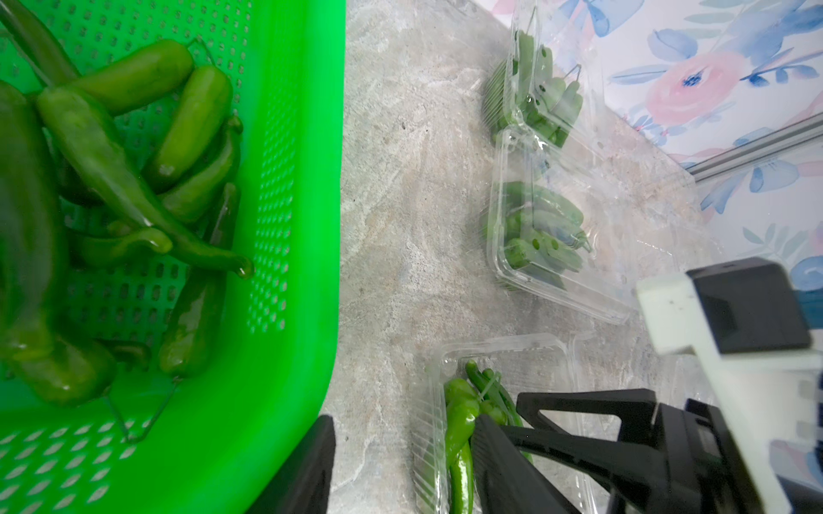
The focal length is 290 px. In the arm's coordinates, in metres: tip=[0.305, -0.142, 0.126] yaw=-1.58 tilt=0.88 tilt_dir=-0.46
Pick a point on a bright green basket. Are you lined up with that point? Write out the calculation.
Bright green basket: at (244, 423)
Where the gripper would land if it went straight down: (326, 390)
Gap right in the image ~ -0.047 m
Gap up in the image ~ 0.001 m
Image right, in the arm's axes = (cos(yaw), sin(yaw)) = (cos(-1.58), sin(-1.58)) = (-0.009, -1.000)
Image up, in the arm's axes = (-sin(yaw), cos(yaw)) = (1.000, -0.009)
Move = gap right * image right + gap up * image up = -0.047 * (-0.009, -1.000) + 0.001 * (1.000, -0.009) = (0.001, 0.047) m
Target = tip + move = (0.305, -0.142) + (0.001, 0.047) = (0.306, -0.095) m
Distance to move = sqrt(0.001**2 + 0.047**2) = 0.047 m
Lined up (within 0.02 m)? 0.047 >= 0.02, so no
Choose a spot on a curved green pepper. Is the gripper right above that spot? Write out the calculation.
Curved green pepper: at (78, 122)
Where the gripper would land if it went straight down: (326, 390)
Gap right in the image ~ -0.122 m
Gap up in the image ~ 0.106 m
Image right, in the arm's axes = (cos(yaw), sin(yaw)) = (cos(-1.58), sin(-1.58)) = (-0.009, -1.000)
Image up, in the arm's axes = (-sin(yaw), cos(yaw)) = (1.000, -0.009)
Move = gap right * image right + gap up * image up = -0.122 * (-0.009, -1.000) + 0.106 * (1.000, -0.009) = (0.107, 0.121) m
Target = tip + move = (0.305, -0.142) + (0.107, 0.121) = (0.412, -0.021) m
Distance to move = sqrt(0.107**2 + 0.121**2) = 0.162 m
Lined up (within 0.02 m)? 0.162 >= 0.02, so no
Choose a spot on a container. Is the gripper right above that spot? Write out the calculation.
Container: at (533, 363)
Where the gripper would land if it went straight down: (326, 390)
Gap right in the image ~ 0.199 m
Gap up in the image ~ 0.014 m
Image right, in the arm's axes = (cos(yaw), sin(yaw)) = (cos(-1.58), sin(-1.58)) = (-0.009, -1.000)
Image up, in the arm's axes = (-sin(yaw), cos(yaw)) = (1.000, -0.009)
Move = gap right * image right + gap up * image up = 0.199 * (-0.009, -1.000) + 0.014 * (1.000, -0.009) = (0.012, -0.199) m
Target = tip + move = (0.305, -0.142) + (0.012, -0.199) = (0.317, -0.341) m
Distance to move = sqrt(0.012**2 + (-0.199)**2) = 0.199 m
Lined up (within 0.02 m)? 0.199 >= 0.02, so no
